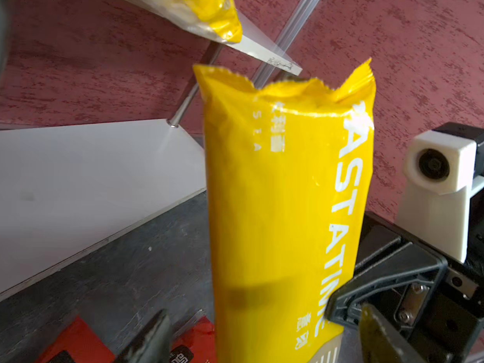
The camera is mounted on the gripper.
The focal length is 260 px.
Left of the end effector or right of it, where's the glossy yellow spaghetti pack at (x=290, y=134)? right
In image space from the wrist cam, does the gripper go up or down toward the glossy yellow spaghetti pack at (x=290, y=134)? up
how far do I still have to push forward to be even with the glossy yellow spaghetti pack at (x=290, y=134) ~29 mm
